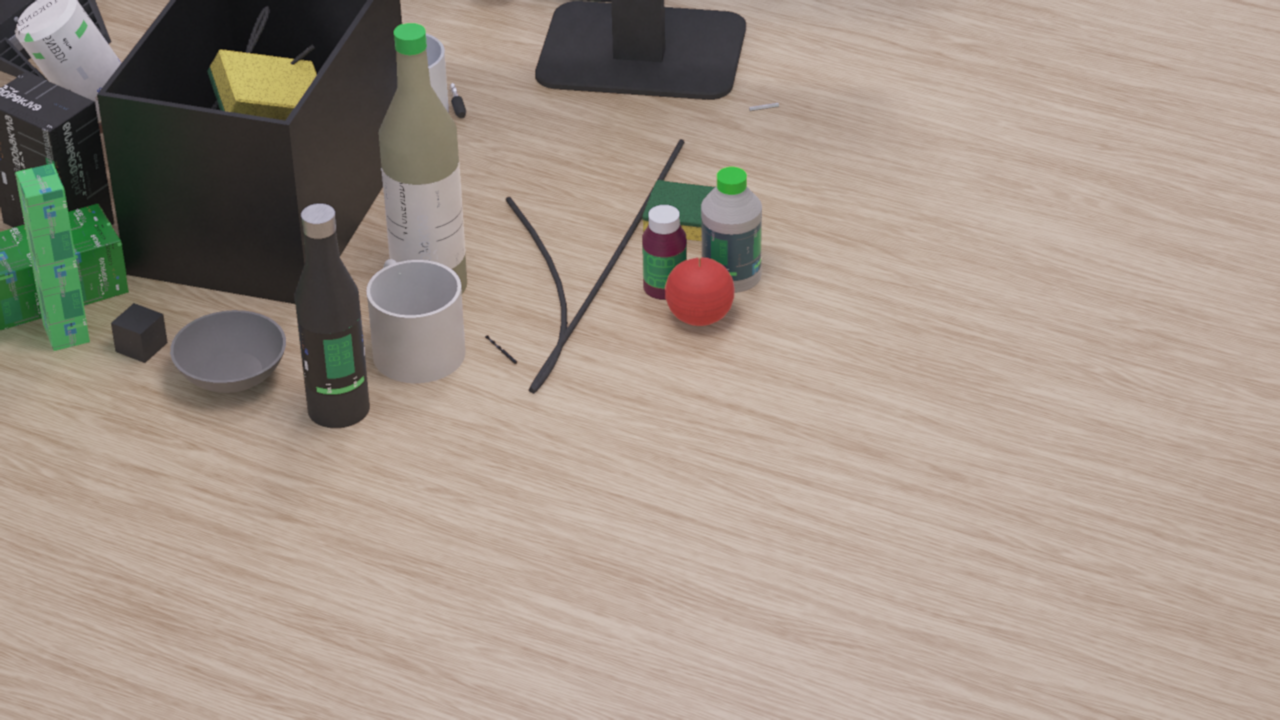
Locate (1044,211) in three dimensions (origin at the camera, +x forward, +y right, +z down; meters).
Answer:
(3.105, 0.418, -0.153)

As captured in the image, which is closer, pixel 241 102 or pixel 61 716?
pixel 61 716

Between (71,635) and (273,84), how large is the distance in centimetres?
65.0

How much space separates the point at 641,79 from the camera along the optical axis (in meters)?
3.291

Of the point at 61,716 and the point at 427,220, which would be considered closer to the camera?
the point at 61,716

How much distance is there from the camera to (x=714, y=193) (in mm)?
2964

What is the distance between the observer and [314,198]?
2.966 m

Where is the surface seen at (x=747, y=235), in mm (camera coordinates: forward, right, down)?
(2968, 106, -123)

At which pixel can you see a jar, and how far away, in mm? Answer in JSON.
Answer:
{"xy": [67, 47], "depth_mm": 3110}

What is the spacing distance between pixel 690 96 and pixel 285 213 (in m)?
0.544

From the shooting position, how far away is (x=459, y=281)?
2.898 meters

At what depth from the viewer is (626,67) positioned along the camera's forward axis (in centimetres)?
331.0

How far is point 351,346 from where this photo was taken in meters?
2.804

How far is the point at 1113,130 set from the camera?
3.216 m

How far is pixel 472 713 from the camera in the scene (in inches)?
100.81

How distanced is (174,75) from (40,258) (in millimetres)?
286

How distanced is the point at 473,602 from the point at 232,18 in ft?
2.712

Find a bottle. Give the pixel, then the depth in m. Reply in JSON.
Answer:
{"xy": [330, 328], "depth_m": 2.780}

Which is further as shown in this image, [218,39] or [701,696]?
[218,39]
